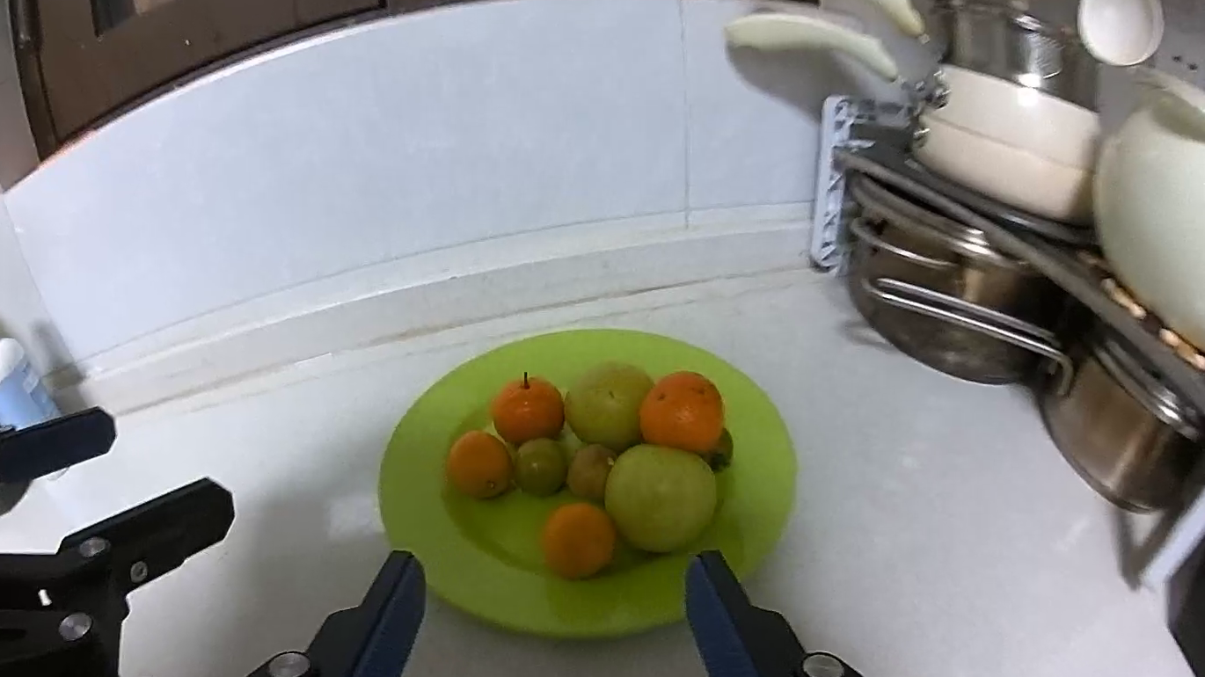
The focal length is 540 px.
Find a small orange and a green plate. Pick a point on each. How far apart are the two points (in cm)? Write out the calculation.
Small orange: at (681, 414), depth ≈ 23.6 cm
Green plate: at (481, 556), depth ≈ 24.4 cm
Offset in the image plane ≈ 11.2 cm
Depth offset = 24.4 − 23.6 = 0.8 cm
Straight-line distance = √(offset in the image plane² + depth offset²) = √(11.2² + 0.8²) = 11.2 cm
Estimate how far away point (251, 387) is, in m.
0.398
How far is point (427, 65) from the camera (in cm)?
31.1
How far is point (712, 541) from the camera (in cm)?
23.3
